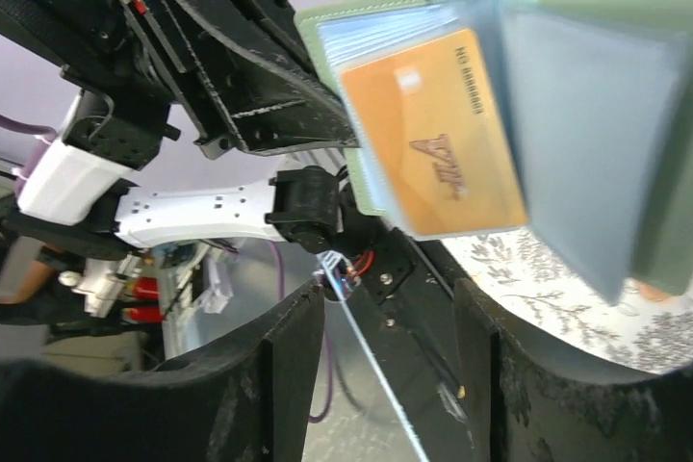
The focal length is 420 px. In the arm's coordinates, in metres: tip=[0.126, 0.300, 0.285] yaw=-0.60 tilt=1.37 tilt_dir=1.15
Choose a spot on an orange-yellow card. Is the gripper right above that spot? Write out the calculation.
Orange-yellow card: at (418, 91)
Spot straight below the gripper: (607, 364)
Offset right in the image ~ 0.026 m (measured parallel to the ground, though from here the point appears left of the landing spot)
Offset up in the image ~ 0.067 m
Image right, in the arm's axes = (cos(yaw), sin(yaw)) = (cos(-0.60), sin(-0.60)) = (0.825, -0.565)
Image up, in the arm's axes = (-sin(yaw), cos(yaw)) = (0.565, 0.825)
Move = offset right * image right + offset up * image up = 0.026 * (0.825, -0.565) + 0.067 * (0.565, 0.825) = (0.059, 0.041) m
Goal = tip + move = (0.126, 0.300) + (0.059, 0.041) = (0.185, 0.341) m
Length of the move = sqrt(0.059**2 + 0.041**2) = 0.072 m
Lined up (within 0.02 m)? 0.072 >= 0.02, so no
